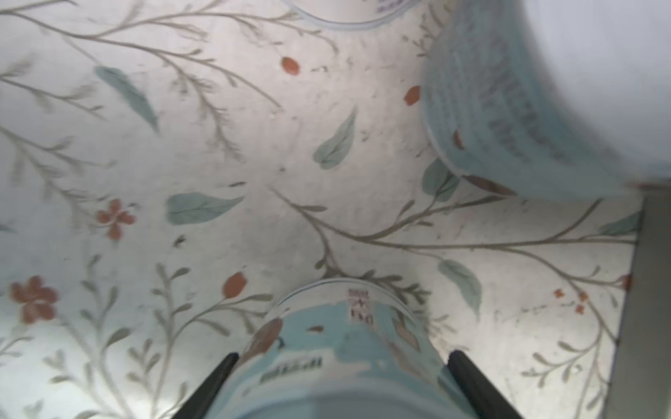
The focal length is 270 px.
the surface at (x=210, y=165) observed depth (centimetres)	11.1
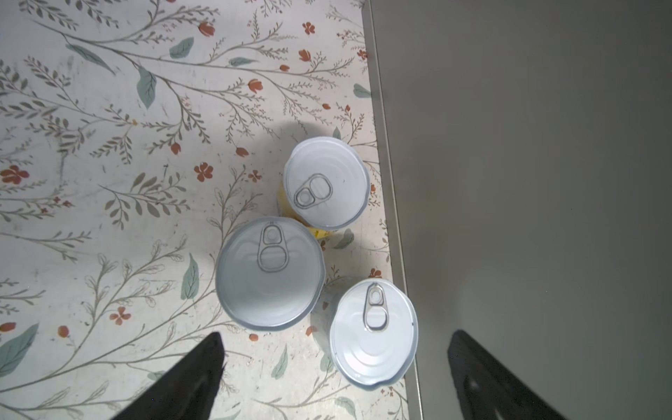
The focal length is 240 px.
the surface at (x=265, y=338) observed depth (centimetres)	21.1
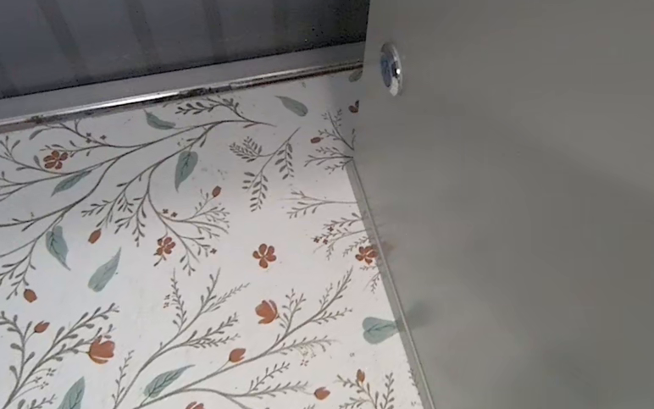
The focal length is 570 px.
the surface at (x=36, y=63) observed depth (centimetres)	49.2
